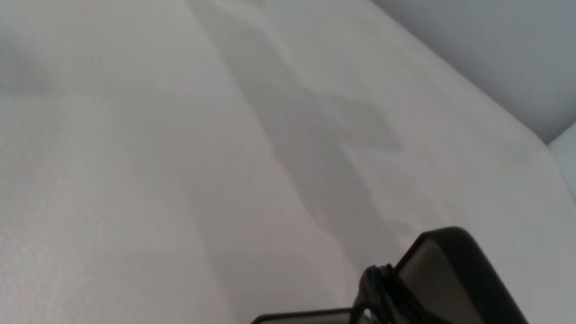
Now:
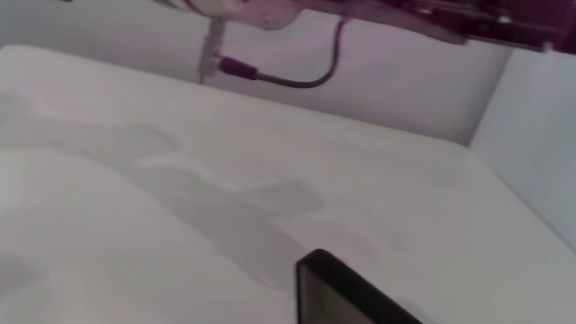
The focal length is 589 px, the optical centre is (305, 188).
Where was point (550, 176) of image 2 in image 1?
out of view
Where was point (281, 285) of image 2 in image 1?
[337, 233]
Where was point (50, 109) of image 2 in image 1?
out of view
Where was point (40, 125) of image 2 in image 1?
out of view
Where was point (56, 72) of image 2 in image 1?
out of view
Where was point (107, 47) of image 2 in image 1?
out of view
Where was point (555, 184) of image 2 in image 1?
out of view
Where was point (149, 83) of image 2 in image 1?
out of view
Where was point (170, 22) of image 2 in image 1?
out of view
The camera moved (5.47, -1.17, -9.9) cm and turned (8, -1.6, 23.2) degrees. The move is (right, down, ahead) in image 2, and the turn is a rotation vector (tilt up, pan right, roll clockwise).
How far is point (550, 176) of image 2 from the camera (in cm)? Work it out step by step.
Match in image 1: out of view, so can't triangulate
Depth by eye ≈ 62.7 cm
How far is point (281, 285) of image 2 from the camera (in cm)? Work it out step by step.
Match in image 1: (337, 233)
Lens distortion: small
Without the rotation = (337, 233) rotated by (-8, 1.6, -23.2) degrees = (386, 295)
Parallax in x = 386 - 281 = 105 px
Pixels from centre = 386 - 305 = 81 px
Depth = (focal length · move right - pixels from centre · move ahead) / parallax = (589 · 5.47 - 81 · (-9.9)) / 105 = (3221.83 - (-801.9)) / 105 = 4023.73 / 105 = 38.3 cm
